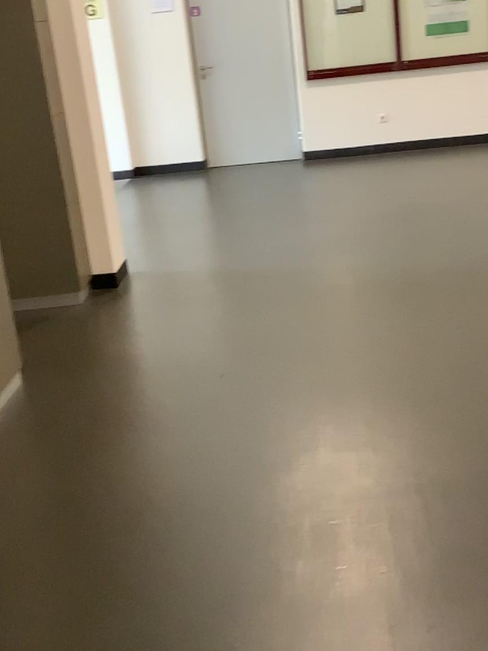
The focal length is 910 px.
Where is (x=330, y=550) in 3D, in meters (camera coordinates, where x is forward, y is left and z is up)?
(2.72, -0.26, -0.66)

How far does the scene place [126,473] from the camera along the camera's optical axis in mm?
3283

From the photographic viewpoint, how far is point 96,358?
4.39 metres

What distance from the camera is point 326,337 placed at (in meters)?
4.33

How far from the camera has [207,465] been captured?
3.27 m

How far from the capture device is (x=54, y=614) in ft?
8.50

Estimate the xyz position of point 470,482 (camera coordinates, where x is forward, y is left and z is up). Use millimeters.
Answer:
(2979, -738, -508)

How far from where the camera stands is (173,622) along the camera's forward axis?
249cm

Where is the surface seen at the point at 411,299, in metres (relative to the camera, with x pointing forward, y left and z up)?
(4.69, -0.87, 0.14)

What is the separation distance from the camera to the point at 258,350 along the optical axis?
4.28 metres

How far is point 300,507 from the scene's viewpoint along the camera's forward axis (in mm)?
2952

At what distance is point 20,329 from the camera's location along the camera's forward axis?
4.86m
